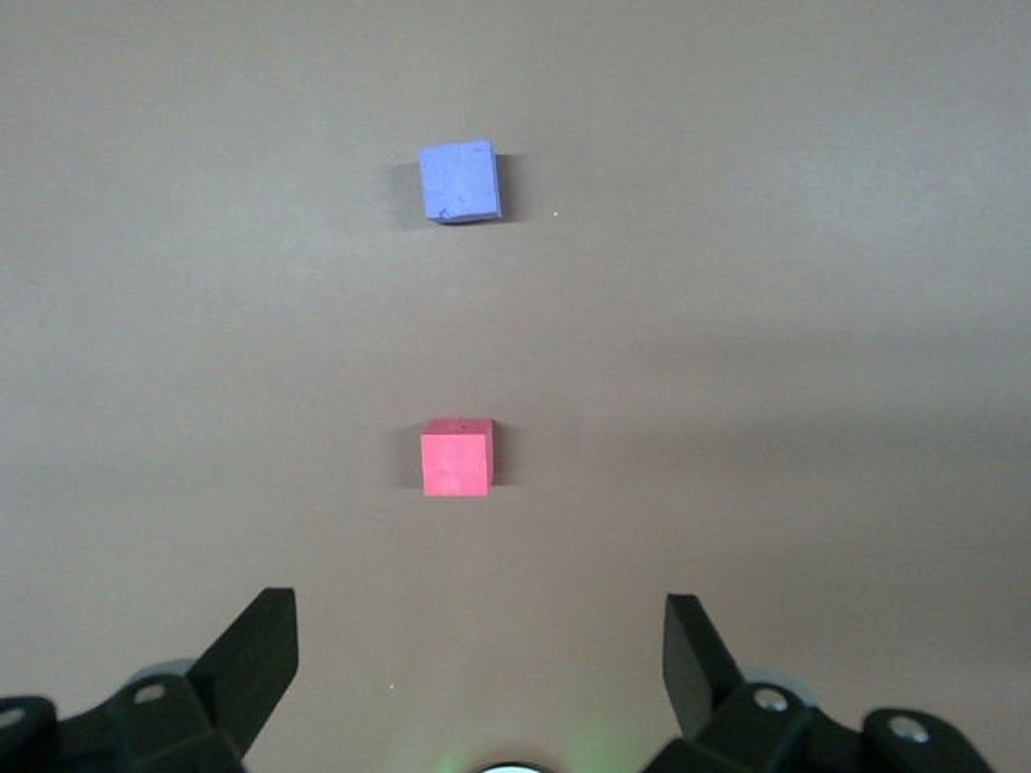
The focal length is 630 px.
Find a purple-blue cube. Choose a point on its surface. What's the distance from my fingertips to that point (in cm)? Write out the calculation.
Where the fingertips would meet: pixel (481, 629), depth ≈ 16.4 cm
Purple-blue cube: pixel (463, 181), depth ≈ 52.6 cm
Forward = object depth − fingertip depth = 52.6 − 16.4 = 36.2 cm
Right of the fingertips ≈ -3.8 cm
Down from the fingertips ≈ -24.1 cm
Straight-line distance = √(forward² + right² + down²) = √(36.2² + (-3.8)² + (-24.1)²) = 43.7 cm
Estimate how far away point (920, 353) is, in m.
0.60
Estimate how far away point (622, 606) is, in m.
0.66
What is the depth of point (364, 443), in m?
0.63
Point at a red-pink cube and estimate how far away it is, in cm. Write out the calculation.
Position in the image: (459, 459)
Edges: (458, 419), (458, 496)
Size in the image = 496 − 419 = 77 px
Physical size ≈ 7.4 cm
Distance from the camera = focal length × physical size ÷ size in the image = 630 × 7.4 ÷ 77 = 60.5 cm
